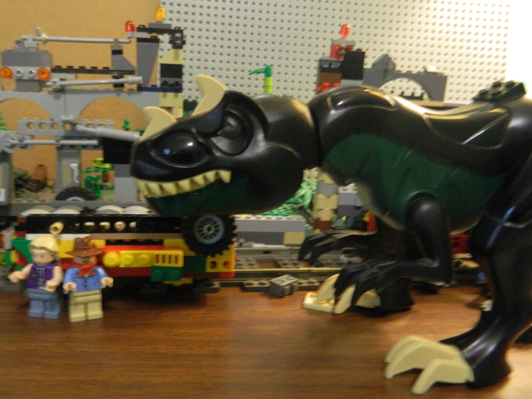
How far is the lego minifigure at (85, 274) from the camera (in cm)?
22.8
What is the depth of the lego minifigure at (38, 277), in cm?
22.6
